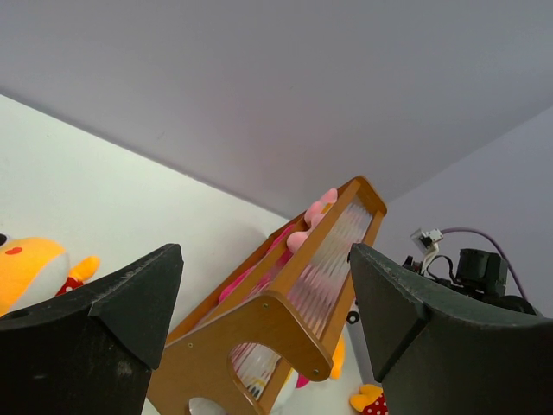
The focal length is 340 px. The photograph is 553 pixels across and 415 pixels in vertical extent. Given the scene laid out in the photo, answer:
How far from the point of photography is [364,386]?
2.776 ft

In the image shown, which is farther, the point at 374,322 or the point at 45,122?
the point at 45,122

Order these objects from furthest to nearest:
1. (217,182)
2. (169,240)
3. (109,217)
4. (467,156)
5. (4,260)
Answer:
(467,156) → (217,182) → (169,240) → (109,217) → (4,260)

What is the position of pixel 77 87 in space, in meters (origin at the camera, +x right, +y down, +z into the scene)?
(-0.350, -0.216, 0.581)

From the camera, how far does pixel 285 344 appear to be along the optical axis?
347 mm

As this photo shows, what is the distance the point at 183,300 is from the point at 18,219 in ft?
0.928

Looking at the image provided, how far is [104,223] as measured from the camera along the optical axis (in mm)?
575

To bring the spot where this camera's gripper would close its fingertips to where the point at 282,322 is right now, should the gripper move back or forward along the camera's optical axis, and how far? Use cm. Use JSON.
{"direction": "forward", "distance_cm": 19.0}

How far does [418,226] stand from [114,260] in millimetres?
785

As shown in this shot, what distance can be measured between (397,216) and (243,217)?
1.556ft

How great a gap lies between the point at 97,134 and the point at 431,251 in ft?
2.174

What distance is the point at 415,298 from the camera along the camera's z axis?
85 mm

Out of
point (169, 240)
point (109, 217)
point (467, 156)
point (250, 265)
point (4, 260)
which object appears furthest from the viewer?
point (467, 156)

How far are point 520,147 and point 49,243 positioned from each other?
1011 mm

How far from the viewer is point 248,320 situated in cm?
35.5

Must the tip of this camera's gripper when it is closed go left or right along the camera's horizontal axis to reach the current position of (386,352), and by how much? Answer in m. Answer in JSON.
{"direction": "right", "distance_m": 0.041}

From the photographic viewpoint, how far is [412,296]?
0.286 ft

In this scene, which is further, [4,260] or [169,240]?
[169,240]

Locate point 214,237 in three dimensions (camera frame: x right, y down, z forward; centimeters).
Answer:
(-14.3, 5.6, 75.4)

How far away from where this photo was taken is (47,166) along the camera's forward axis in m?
0.553

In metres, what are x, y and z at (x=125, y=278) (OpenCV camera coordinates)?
(-0.046, 0.020, 0.101)

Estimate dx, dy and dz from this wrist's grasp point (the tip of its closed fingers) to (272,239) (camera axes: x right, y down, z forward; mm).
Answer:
(-11, 52, 718)

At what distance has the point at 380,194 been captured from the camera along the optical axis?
3.318ft

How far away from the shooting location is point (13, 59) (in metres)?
0.526

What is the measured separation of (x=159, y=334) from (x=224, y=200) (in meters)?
0.728

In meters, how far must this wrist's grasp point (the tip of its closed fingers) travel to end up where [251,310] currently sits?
0.218
